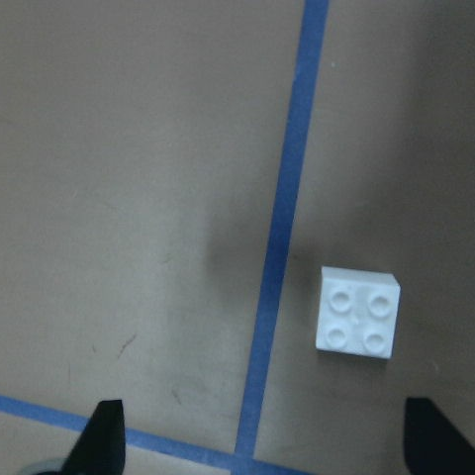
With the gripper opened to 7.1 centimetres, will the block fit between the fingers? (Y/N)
Y.
